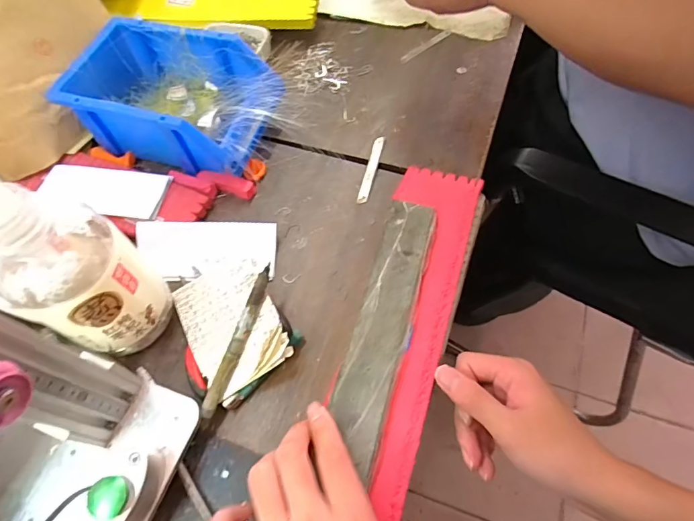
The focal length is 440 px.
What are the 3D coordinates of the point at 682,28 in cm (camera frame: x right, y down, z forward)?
(24.7, -17.1, 32.5)

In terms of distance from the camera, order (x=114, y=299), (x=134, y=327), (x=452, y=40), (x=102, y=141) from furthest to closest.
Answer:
1. (x=452, y=40)
2. (x=102, y=141)
3. (x=134, y=327)
4. (x=114, y=299)

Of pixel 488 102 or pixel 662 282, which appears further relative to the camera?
pixel 662 282

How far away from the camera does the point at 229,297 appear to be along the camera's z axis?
0.35m

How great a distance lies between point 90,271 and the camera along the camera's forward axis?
0.869ft

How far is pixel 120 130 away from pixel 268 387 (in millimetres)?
281

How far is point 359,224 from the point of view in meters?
0.40

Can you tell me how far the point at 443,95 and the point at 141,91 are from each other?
1.011ft

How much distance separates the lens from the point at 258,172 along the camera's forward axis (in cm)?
43.3

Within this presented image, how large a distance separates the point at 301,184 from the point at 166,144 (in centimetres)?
12.6

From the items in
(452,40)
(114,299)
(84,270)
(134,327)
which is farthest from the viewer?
(452,40)

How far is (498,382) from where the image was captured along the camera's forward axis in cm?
31.4

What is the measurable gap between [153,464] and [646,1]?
19.15 inches

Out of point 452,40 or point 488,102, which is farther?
point 452,40

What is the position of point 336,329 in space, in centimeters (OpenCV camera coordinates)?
(-0.8, 5.6, 35.5)

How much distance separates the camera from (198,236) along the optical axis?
1.295 ft

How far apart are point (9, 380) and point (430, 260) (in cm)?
28.0

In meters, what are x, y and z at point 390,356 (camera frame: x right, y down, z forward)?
(0.032, 0.071, 0.324)

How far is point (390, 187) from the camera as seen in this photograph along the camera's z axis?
1.382 feet

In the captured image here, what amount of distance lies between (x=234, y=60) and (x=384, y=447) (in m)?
0.38

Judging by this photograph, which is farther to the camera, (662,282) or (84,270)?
(662,282)

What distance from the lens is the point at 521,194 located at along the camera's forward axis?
54.0cm

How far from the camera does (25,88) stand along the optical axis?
0.40 m
